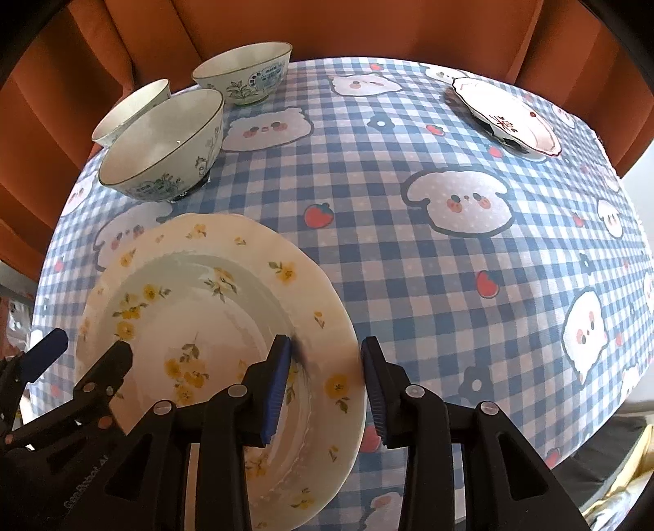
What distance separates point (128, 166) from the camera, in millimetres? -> Roughly 166 mm
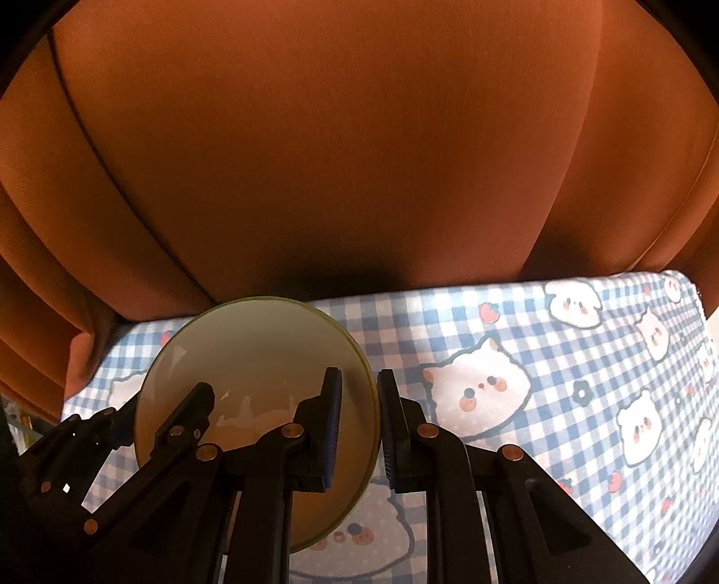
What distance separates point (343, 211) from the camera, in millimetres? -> Roughly 188 mm
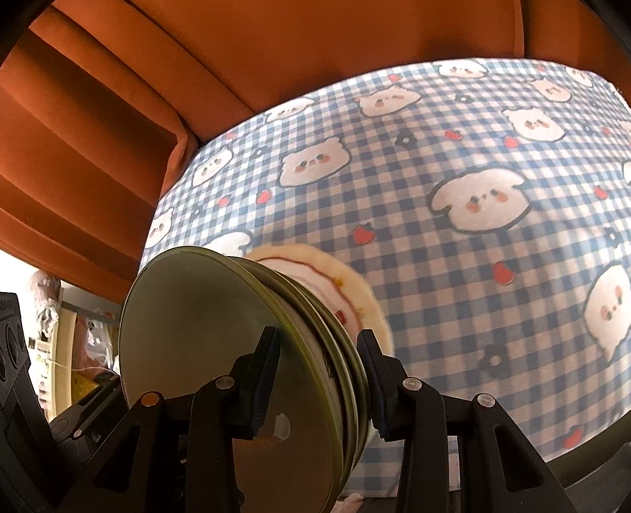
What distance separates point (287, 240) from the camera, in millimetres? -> Roughly 282 mm
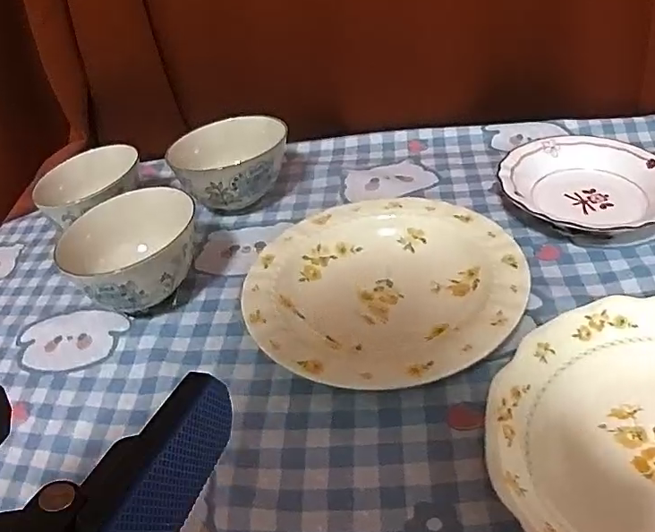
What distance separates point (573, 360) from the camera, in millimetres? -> Roughly 314 mm
